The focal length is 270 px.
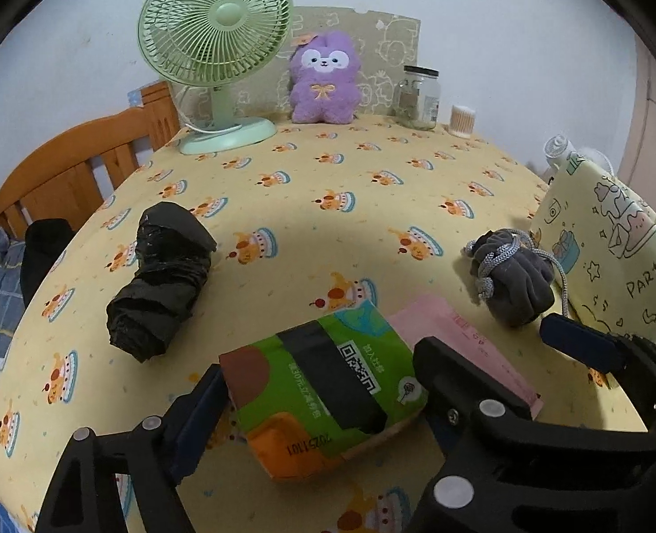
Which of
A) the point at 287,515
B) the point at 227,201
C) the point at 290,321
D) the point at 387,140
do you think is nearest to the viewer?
the point at 287,515

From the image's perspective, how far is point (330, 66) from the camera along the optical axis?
42.8 centimetres

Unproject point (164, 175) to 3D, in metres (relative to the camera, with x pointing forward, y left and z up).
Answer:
(0.314, 0.224, 0.132)

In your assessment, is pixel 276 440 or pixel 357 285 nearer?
pixel 276 440

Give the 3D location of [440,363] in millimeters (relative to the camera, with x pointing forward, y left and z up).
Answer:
(83, -39, -32)

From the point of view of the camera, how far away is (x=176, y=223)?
0.483ft

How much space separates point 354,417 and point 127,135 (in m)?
0.743

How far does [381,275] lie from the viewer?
169 mm

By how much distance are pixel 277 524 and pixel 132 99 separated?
0.781 m

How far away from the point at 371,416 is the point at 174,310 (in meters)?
0.102

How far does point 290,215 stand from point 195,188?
0.438ft

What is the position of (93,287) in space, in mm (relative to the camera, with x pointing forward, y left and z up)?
(157, 185, -11)

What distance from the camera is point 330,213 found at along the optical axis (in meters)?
0.225

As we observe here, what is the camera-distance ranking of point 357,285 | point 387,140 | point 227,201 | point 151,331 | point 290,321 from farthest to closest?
point 387,140 → point 227,201 → point 357,285 → point 290,321 → point 151,331

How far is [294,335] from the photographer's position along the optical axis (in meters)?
0.107

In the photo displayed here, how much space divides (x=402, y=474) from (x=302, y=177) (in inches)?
10.65

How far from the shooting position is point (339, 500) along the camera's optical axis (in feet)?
0.248

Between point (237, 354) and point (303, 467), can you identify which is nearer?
point (303, 467)

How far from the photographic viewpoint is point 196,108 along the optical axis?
513mm

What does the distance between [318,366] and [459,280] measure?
0.119 m

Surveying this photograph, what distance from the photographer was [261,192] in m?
0.254

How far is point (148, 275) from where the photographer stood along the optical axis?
12.6 centimetres

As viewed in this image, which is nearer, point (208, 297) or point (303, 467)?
point (303, 467)
